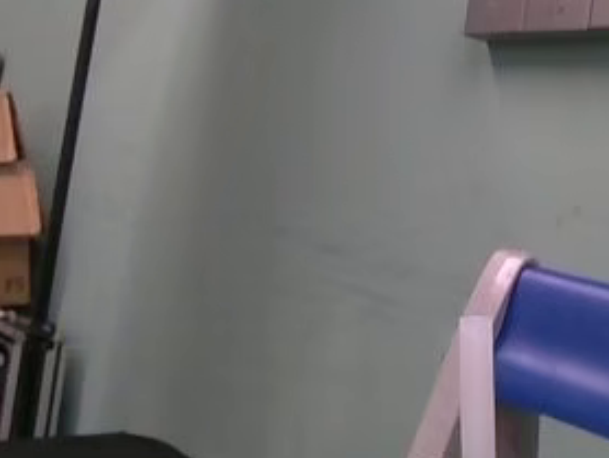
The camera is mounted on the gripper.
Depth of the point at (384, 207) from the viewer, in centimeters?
Approximately 111.1 centimeters
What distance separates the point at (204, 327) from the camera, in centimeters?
Approximately 145.5 centimeters
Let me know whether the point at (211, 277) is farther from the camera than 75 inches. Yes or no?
No
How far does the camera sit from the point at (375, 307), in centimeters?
Approximately 110.9 centimeters
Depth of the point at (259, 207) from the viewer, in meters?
Approximately 1.351 meters
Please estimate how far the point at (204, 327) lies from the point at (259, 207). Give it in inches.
Approximately 9.4 inches
